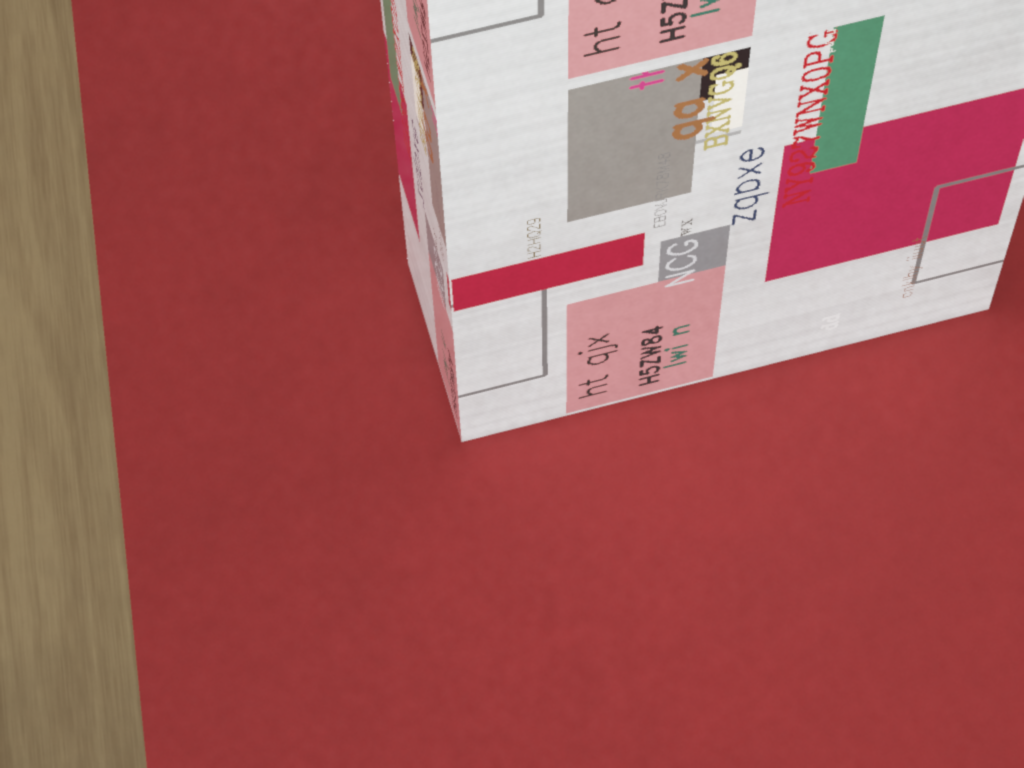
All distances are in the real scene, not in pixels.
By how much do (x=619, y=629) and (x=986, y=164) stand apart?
9.2 centimetres

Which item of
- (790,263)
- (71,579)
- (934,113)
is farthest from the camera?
(71,579)

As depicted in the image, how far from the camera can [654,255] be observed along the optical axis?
35.9 cm

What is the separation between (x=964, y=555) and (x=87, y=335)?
1247 mm

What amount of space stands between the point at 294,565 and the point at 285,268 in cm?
5.6

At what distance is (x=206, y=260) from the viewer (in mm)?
412

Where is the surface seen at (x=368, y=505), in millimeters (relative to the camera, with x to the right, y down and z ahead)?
(-23, 20, 389)

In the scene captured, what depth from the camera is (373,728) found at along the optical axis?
370mm

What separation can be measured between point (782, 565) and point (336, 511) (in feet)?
0.24

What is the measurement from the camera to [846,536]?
38.5 centimetres

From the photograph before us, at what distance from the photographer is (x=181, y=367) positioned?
40.2 centimetres

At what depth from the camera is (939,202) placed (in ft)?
1.21

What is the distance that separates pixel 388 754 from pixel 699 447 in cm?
7.3

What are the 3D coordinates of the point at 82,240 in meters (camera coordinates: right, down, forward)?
(-0.290, -0.097, 1.613)

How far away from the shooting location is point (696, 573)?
38.2cm

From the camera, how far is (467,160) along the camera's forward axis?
1.061 ft

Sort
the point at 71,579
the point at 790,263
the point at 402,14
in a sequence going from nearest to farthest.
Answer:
the point at 402,14 < the point at 790,263 < the point at 71,579

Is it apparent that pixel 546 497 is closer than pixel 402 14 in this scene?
No

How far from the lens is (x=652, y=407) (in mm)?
397

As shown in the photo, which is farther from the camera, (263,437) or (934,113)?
(263,437)

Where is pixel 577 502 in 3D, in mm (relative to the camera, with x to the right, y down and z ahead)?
(11, 19, 389)
